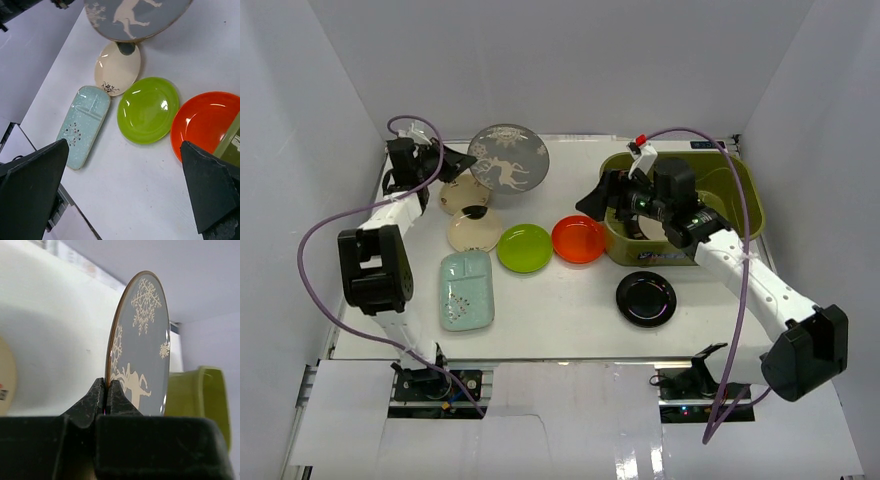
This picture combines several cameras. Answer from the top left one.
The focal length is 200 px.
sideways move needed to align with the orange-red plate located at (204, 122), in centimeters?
right: 14.0
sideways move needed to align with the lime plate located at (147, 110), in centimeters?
right: 3.9
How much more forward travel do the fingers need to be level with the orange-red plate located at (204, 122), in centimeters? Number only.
14.9
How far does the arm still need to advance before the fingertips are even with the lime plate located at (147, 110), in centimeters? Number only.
21.8
